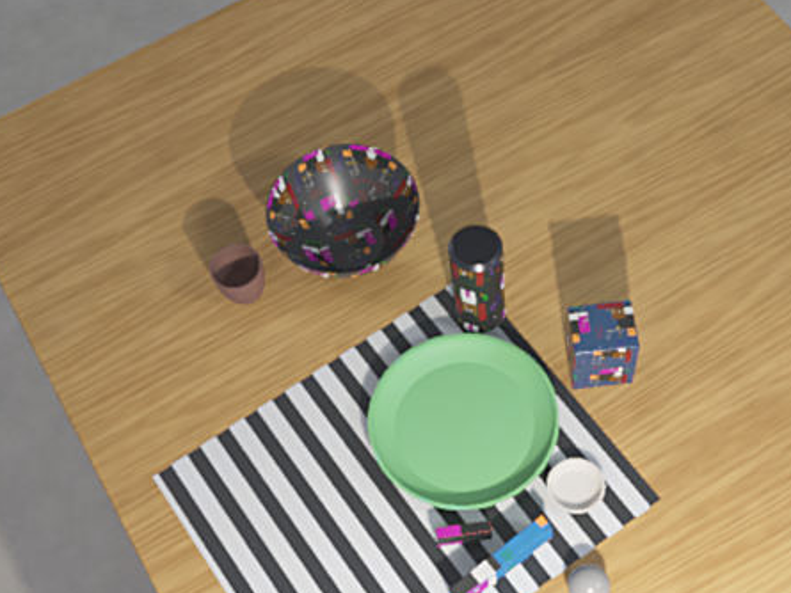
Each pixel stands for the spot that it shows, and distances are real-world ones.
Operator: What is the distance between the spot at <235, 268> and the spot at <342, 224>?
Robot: 12.7 centimetres
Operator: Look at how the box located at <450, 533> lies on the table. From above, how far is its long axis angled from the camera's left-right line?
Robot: 6 deg
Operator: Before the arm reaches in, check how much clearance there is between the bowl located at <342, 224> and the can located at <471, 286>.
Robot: 6.0 centimetres
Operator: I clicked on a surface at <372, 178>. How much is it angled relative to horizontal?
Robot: 55 deg
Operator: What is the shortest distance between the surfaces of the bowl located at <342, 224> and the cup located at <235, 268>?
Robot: 2.4 centimetres
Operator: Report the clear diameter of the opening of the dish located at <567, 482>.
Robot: 5.2 centimetres
